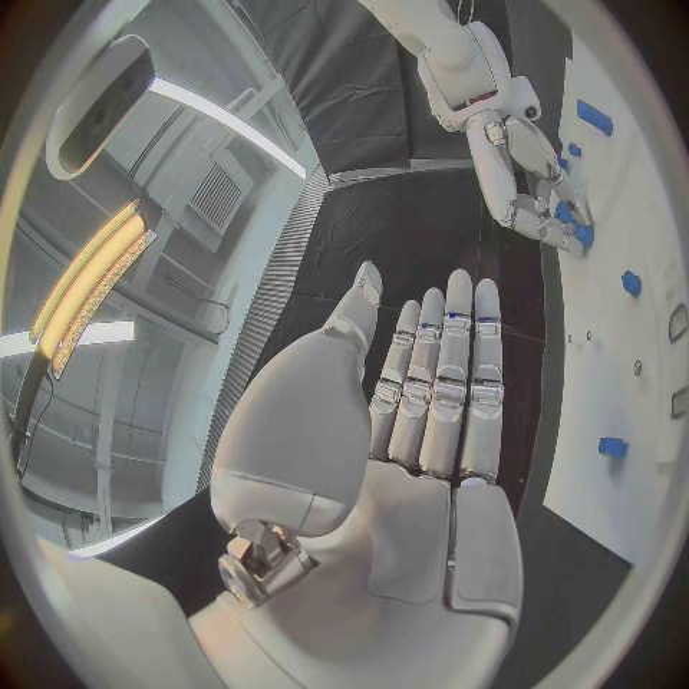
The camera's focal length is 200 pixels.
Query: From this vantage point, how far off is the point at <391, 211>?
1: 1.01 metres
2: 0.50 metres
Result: 1: 1.01 metres
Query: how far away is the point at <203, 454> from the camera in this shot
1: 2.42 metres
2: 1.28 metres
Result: 2: 1.28 metres
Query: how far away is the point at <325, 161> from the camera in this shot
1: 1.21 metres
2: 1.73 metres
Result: 1: 1.21 metres
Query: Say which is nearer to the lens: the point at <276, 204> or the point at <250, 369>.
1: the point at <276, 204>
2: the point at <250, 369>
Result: 2: the point at <250, 369>
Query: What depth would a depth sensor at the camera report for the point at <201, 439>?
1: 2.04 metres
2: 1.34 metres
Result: 2: 1.34 metres
